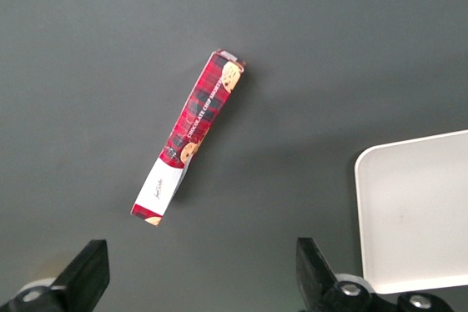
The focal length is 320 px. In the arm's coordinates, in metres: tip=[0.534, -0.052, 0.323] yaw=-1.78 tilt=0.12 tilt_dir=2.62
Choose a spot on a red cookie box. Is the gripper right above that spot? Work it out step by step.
Red cookie box: pixel (188, 138)
Where the gripper would land: (221, 113)
Error right in the picture ~ -0.035 m
Error up in the picture ~ -0.010 m
Picture right, in the arm's axes = (cos(yaw), sin(yaw)) = (cos(-1.78), sin(-1.78)) = (-0.208, -0.978)
Picture up, in the arm's axes = (-sin(yaw), cos(yaw)) = (0.978, -0.208)
Move = error right * picture right + error up * picture up = -0.035 * (-0.208, -0.978) + (-0.010) * (0.978, -0.208) = (-0.003, 0.036) m
New position = tip + move = (0.534, -0.052) + (-0.003, 0.036) = (0.531, -0.016) m
Length of the move = sqrt((-0.003)**2 + 0.036**2) = 0.036 m
Lined up (within 0.02 m)? 0.036 >= 0.02, so no
